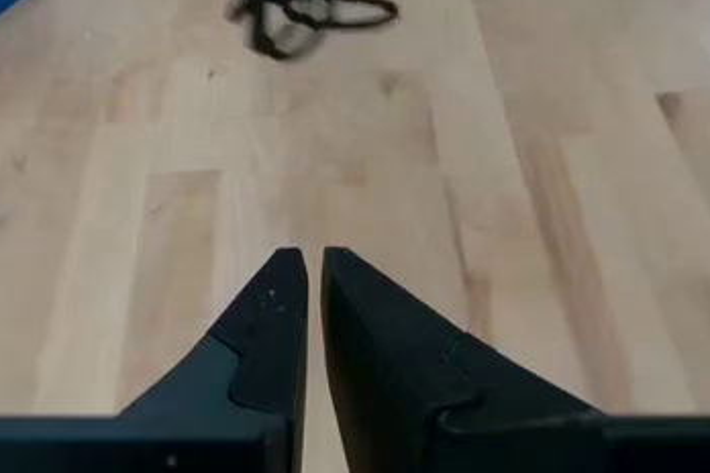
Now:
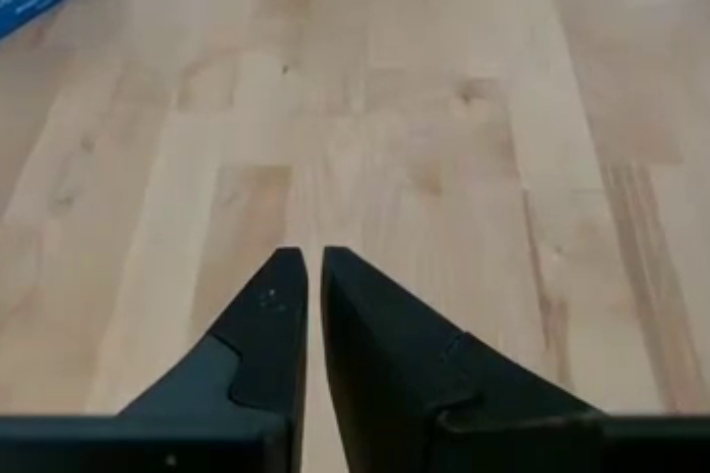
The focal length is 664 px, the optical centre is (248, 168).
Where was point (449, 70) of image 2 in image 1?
[369, 63]
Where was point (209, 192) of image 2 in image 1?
[140, 202]
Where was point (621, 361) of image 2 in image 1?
[541, 331]
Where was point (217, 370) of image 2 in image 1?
on the gripper
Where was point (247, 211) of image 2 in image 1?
[179, 217]
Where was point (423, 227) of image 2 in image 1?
[350, 218]
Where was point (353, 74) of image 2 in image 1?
[277, 74]
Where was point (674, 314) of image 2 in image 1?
[589, 281]
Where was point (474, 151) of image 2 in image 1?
[396, 141]
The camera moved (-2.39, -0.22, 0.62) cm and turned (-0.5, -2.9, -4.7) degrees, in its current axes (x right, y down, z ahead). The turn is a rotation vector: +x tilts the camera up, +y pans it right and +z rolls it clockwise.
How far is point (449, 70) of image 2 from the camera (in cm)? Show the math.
In image 1: (369, 63)
Lens distortion: small
With the camera's turn undone = (369, 63) rotated by (0.5, 2.9, 4.7) degrees = (413, 68)
Shift in x = 413 − 449 = -36 px
Pixels from centre = 413 − 248 = 165 px
Depth = (focal length × move right − pixels from centre × move ahead) / shift = (664 × (-2.39) − 165 × 0.62) / (-36) = (-1586.96 − 102.3) / (-36) = -1689.26 / (-36) = 46.9 cm
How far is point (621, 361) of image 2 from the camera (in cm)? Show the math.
In image 1: (541, 331)
Lens distortion: small
With the camera's turn undone = (541, 331) rotated by (0.5, 2.9, 4.7) degrees = (567, 354)
Shift in x = 567 − 621 = -54 px
Pixels from centre = 567 − 248 = 319 px
Depth = (focal length × move right − pixels from centre × move ahead) / shift = (664 × (-2.39) − 319 × 0.62) / (-54) = (-1586.96 − 197.78) / (-54) = -1784.74 / (-54) = 33.1 cm
